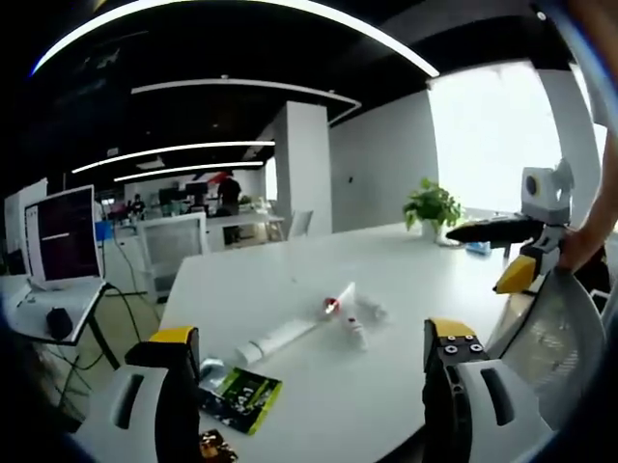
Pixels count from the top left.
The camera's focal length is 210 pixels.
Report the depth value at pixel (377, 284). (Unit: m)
~0.609 m
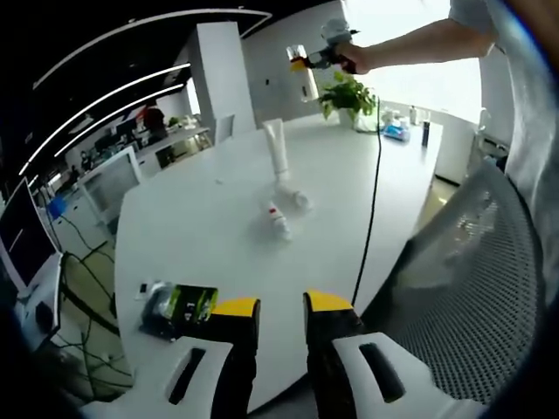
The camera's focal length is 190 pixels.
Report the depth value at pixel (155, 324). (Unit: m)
~0.217 m
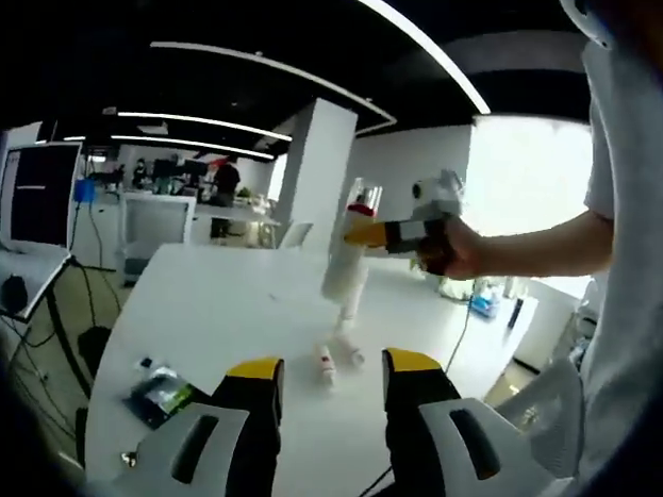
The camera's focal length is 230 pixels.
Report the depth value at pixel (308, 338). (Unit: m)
~0.485 m
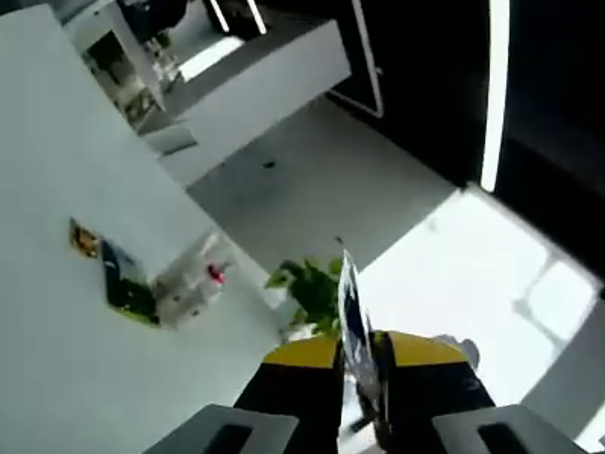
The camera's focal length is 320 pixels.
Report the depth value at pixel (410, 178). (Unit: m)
~3.138 m
